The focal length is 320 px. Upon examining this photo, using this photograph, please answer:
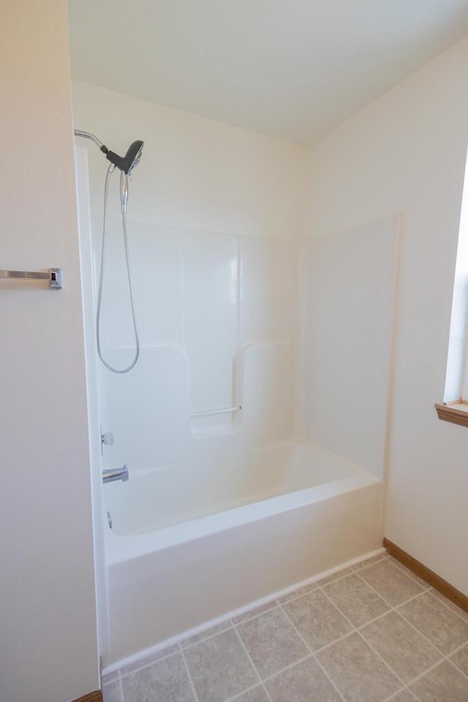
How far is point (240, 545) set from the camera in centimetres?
132

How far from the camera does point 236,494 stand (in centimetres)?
208

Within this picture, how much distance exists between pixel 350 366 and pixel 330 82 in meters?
1.46

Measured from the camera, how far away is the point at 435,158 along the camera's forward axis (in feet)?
4.66

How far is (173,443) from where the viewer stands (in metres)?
1.89

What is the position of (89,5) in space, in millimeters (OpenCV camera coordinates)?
(-527, -1261, 1154)

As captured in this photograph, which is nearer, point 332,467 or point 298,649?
point 298,649

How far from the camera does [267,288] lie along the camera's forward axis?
6.97 feet

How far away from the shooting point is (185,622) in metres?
1.27

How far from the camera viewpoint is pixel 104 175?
1.62 meters

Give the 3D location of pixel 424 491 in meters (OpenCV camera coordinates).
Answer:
(0.93, 0.69, 1.55)

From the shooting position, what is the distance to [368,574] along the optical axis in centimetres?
160

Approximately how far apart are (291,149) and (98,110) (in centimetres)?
119

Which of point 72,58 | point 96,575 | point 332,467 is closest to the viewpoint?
point 96,575

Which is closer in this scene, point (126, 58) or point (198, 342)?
point (126, 58)

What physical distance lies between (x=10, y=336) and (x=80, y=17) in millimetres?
1283

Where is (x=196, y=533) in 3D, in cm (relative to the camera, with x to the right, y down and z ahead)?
(-15, 72, 125)

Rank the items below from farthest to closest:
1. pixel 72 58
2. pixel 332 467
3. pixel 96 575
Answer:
pixel 332 467, pixel 72 58, pixel 96 575

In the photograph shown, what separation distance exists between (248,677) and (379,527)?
38.9 inches

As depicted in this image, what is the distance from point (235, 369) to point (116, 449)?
2.80ft

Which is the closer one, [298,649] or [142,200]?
[298,649]

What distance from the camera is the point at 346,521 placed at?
1.61 meters

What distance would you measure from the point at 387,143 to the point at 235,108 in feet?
2.73
